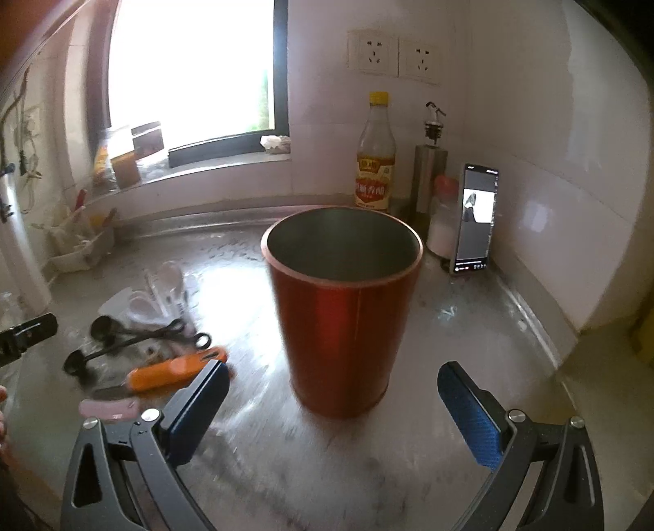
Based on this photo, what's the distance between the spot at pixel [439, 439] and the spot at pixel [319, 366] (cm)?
12.5
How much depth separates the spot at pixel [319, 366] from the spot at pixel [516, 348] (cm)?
8.2
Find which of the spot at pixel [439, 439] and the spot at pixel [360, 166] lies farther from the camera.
spot at pixel [360, 166]
